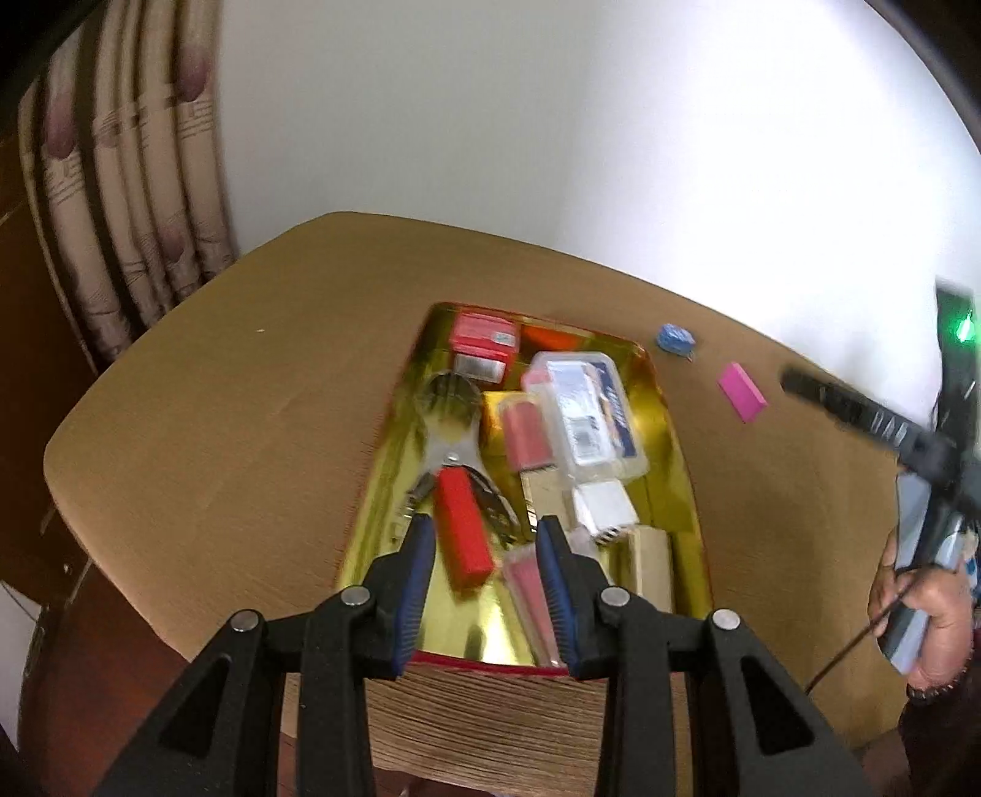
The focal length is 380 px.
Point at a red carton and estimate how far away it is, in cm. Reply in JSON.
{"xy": [482, 341], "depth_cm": 27.5}
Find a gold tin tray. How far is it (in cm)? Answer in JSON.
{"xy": [478, 626], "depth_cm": 18.2}
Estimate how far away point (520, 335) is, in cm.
30.7
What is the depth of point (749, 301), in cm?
49.5
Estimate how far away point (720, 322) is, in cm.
47.0
